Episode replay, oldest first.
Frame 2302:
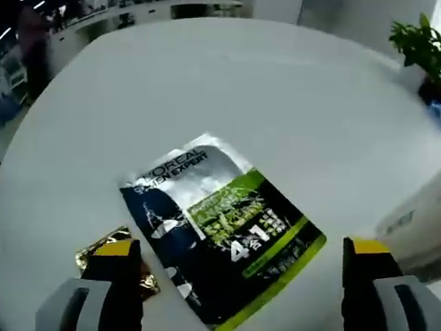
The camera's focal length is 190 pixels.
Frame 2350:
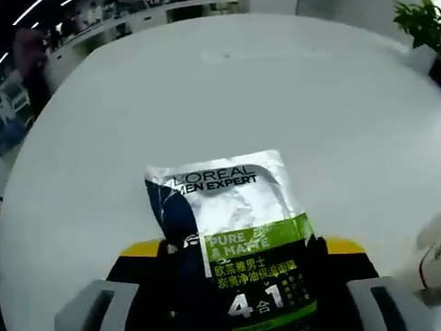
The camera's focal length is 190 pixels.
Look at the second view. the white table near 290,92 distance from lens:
22.3cm.
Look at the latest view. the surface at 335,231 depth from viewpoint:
11.6cm.
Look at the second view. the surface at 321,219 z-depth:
12.4cm.
